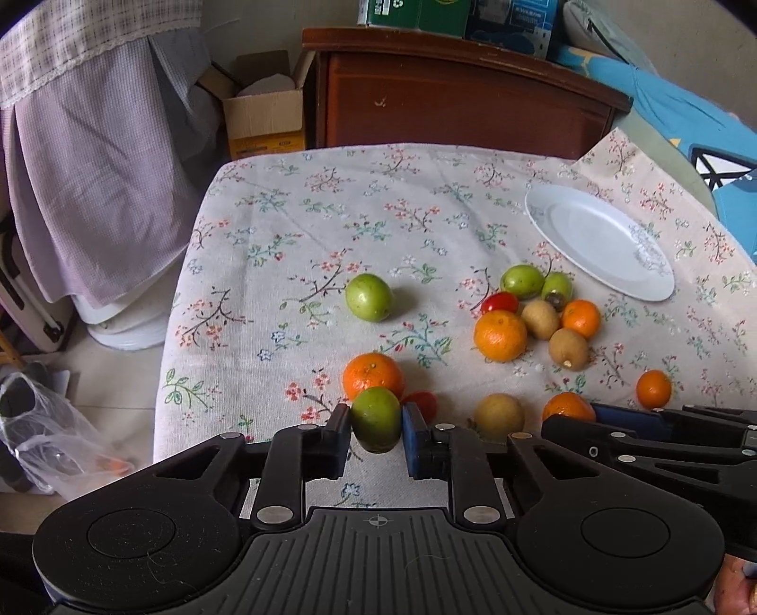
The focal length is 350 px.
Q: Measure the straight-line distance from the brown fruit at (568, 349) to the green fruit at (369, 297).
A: 136 millimetres
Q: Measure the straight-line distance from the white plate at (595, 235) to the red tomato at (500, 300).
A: 215 millimetres
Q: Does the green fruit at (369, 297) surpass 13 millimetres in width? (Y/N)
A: Y
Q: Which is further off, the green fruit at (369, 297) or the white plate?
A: the white plate
